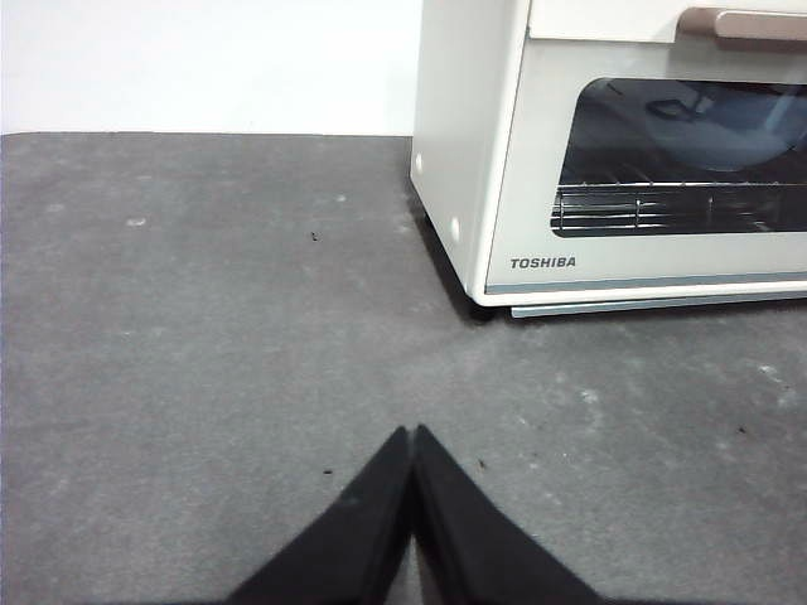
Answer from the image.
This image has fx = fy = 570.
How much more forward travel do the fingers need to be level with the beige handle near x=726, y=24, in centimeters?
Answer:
Approximately 17.5 centimeters.
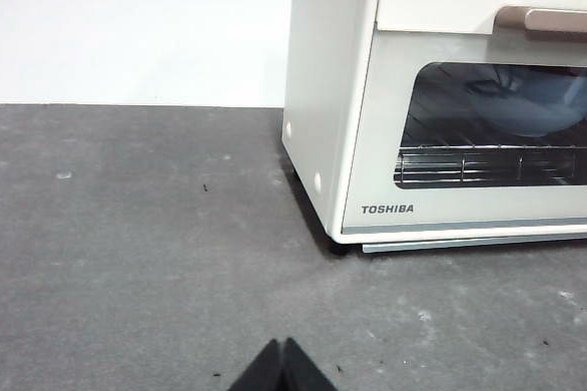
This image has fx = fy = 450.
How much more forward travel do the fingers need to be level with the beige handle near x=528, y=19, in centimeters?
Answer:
Approximately 17.5 centimeters.
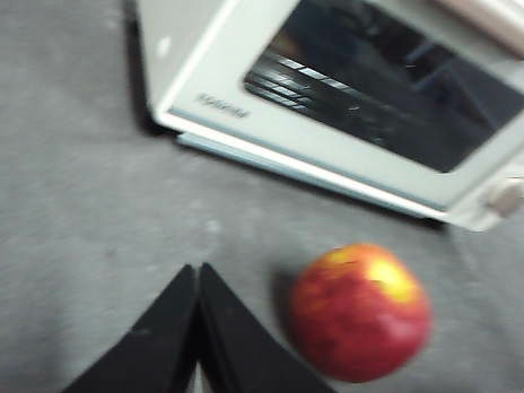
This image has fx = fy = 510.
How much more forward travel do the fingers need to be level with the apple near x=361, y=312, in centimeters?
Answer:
Approximately 12.3 centimeters.
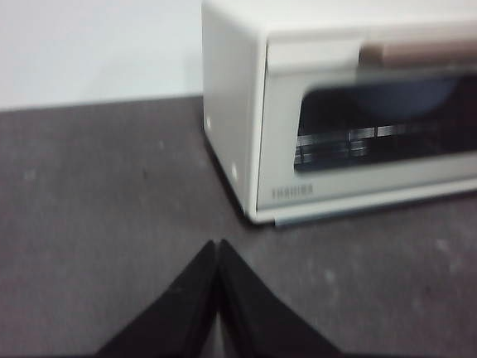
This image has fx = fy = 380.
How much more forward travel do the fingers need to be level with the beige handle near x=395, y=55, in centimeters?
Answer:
Approximately 17.4 centimeters.
